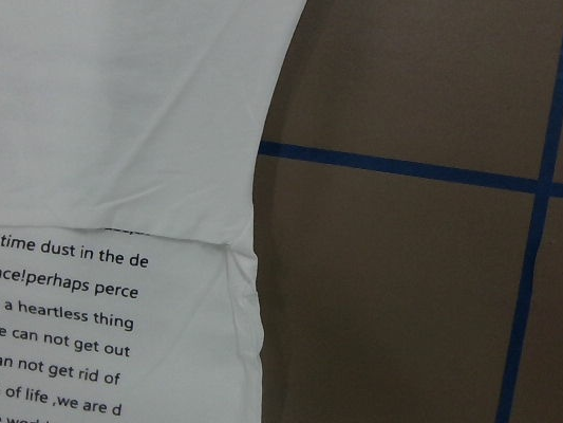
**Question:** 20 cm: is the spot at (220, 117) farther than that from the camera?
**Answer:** yes

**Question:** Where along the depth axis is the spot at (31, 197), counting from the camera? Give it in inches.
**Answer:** 14.0 in

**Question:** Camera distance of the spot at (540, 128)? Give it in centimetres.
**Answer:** 33.6 cm

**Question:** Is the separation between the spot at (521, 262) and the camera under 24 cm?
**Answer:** no

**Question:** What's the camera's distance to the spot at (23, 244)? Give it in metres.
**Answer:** 0.357 m

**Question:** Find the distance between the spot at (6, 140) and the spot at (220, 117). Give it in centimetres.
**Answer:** 15.3 cm

